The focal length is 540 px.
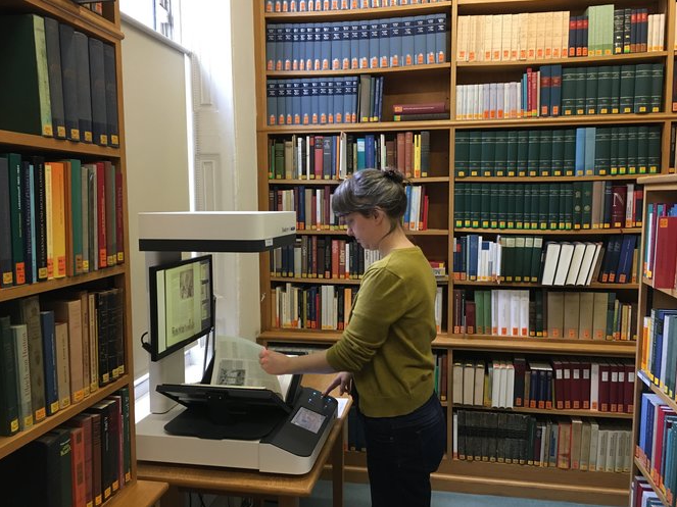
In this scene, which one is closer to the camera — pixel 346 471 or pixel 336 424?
pixel 336 424

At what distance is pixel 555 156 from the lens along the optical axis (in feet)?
9.39

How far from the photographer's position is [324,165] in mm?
3090

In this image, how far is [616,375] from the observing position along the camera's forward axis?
9.36 feet

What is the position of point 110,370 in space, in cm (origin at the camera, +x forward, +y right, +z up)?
(139, -59, -30)

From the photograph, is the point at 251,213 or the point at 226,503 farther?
the point at 226,503

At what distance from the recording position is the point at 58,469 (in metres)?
1.20

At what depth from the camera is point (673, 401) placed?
5.62 ft

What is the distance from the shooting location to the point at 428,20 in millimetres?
2924

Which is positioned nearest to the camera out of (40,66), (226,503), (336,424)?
(40,66)

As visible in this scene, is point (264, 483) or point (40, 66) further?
point (264, 483)

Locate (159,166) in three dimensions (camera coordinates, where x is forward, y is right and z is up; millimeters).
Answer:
(2402, -796, 387)

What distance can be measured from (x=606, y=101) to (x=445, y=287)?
4.26ft

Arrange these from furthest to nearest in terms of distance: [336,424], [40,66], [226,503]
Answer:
[226,503] > [336,424] > [40,66]

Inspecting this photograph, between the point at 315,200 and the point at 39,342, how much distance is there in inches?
82.9

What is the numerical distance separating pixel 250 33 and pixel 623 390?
2.80 meters

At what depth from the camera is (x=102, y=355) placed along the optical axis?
53.5 inches

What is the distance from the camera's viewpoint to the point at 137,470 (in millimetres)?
1612

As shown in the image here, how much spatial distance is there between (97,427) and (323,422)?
0.68m

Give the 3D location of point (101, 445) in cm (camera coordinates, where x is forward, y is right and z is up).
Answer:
(135, -60, -48)

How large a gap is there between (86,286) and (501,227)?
2181 mm

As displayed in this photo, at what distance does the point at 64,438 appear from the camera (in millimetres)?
1217

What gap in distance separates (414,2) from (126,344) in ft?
7.87
